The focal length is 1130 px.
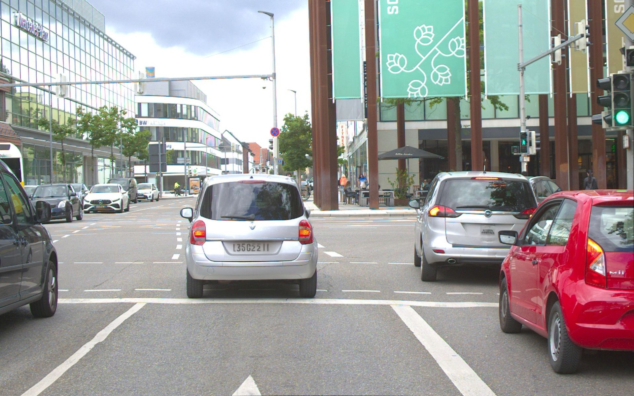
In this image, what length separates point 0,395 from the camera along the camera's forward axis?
7.94 meters

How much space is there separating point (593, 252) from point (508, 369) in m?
1.28

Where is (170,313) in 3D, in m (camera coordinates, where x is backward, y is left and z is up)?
(-13.04, 1.66, -1.38)

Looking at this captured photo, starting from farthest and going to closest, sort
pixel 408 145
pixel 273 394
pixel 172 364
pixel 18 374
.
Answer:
pixel 408 145, pixel 172 364, pixel 18 374, pixel 273 394

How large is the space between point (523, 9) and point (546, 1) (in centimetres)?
104

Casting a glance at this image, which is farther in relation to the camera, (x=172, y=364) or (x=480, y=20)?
(x=480, y=20)

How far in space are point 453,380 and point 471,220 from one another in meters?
7.60

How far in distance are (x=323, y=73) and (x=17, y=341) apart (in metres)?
47.9

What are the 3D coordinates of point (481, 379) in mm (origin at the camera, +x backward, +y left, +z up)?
(-8839, -1300, -1437)

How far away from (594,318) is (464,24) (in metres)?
40.1

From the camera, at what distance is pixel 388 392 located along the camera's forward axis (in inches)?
327

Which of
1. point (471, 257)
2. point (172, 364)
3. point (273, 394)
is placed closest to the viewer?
point (273, 394)

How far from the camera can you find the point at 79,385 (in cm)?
832

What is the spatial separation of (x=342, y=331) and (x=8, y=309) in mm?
3283

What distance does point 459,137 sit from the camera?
62.7m

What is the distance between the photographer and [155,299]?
1422 centimetres

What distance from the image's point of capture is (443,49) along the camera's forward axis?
4751 cm

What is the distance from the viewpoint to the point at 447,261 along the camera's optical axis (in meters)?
16.4

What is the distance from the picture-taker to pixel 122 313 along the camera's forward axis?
12715 mm

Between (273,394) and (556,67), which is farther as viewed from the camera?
(556,67)

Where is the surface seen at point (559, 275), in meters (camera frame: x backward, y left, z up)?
(-9.23, -2.00, -0.66)

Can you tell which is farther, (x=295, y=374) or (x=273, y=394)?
(x=295, y=374)

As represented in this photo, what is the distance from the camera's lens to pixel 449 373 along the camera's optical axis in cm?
910
